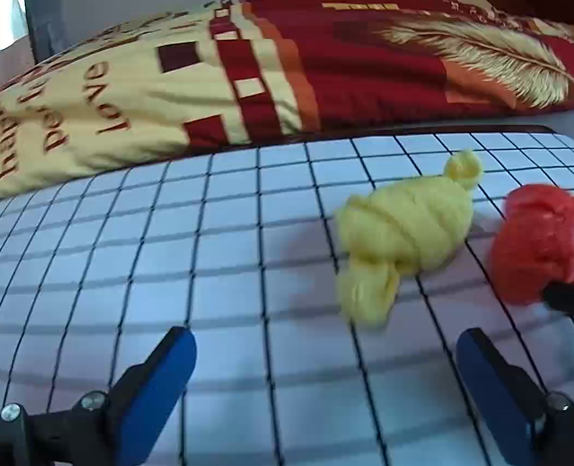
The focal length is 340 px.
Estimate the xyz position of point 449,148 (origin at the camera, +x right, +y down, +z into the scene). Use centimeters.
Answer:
(16.0, -8.5, 29.8)

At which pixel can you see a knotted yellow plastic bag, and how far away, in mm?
(404,237), 165 mm

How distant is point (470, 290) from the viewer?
17.7 cm

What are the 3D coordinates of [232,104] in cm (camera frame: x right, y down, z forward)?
(-6.0, -13.5, 33.4)

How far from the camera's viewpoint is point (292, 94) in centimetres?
33.5

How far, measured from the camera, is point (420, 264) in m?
0.173

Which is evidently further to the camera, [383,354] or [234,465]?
[383,354]

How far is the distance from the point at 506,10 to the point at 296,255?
1291mm

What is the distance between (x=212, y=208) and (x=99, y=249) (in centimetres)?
10.0

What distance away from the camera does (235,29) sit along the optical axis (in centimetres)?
35.6

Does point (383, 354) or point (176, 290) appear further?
point (176, 290)

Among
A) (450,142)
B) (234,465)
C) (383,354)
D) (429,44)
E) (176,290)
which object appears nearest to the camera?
(234,465)

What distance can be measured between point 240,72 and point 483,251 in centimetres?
28.9

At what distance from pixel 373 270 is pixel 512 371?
0.099 meters

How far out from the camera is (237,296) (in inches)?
7.69

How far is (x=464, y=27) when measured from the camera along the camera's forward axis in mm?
368

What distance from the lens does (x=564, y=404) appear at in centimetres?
5.3

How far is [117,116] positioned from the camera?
332 millimetres
